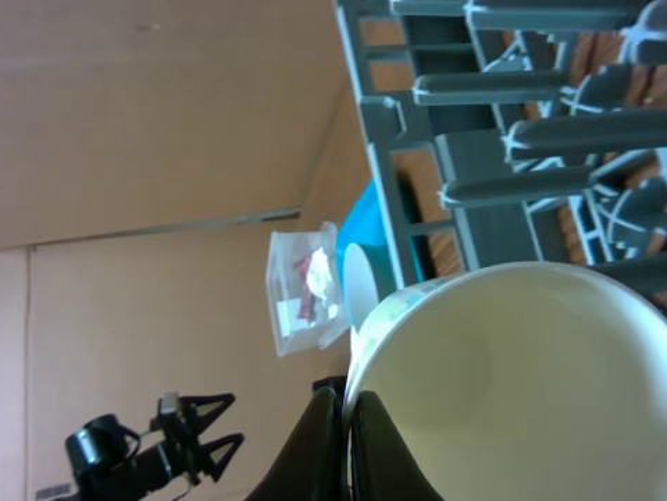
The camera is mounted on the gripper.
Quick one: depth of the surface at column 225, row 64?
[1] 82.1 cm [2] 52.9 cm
[2]

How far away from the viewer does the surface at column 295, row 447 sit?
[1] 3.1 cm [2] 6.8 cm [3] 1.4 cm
[2]

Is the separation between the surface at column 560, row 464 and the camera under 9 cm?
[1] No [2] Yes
[1]

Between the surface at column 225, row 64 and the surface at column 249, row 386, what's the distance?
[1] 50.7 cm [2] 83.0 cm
[2]

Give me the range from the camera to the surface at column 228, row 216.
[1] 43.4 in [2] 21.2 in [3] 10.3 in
[1]

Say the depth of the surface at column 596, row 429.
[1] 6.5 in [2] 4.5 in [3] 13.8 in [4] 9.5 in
[2]

